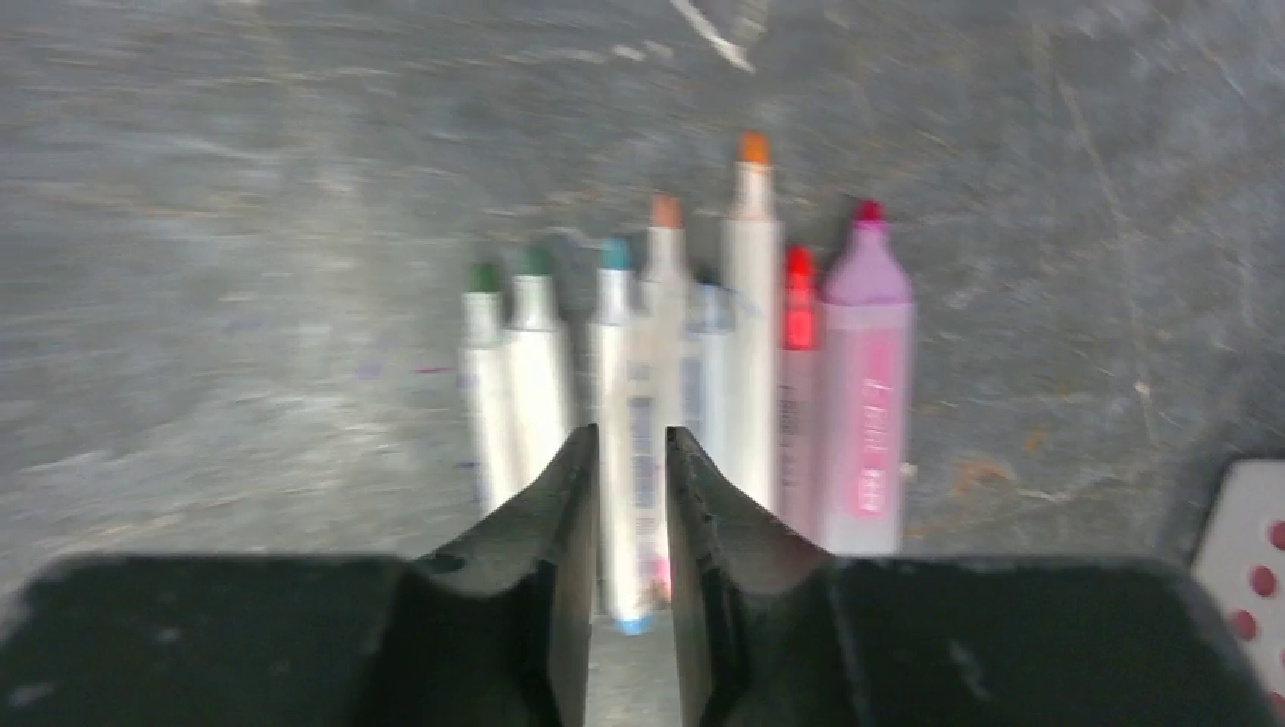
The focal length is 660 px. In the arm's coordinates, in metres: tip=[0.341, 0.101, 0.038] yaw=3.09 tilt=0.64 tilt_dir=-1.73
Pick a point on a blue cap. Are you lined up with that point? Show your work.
Blue cap: pixel (612, 249)
Spot straight below the gripper: (625, 406)
Error right in the picture ≈ -0.003 m
Error up in the picture ≈ 0.041 m
Picture right, in the arm's axes = (cos(yaw), sin(yaw)) = (cos(3.09), sin(3.09)) = (-0.999, 0.052)
Picture up, in the arm's axes = (-sin(yaw), cos(yaw)) = (-0.052, -0.999)
Move = error right * picture right + error up * picture up = -0.003 * (-0.999, 0.052) + 0.041 * (-0.052, -0.999) = (0.001, -0.041) m
Target = tip + move = (0.341, 0.101) + (0.001, -0.041) = (0.342, 0.060) m
Length of the move = sqrt(0.001^2 + (-0.041)^2) = 0.041 m
Lined up (within 0.02 m)? 0.041 >= 0.02, so no
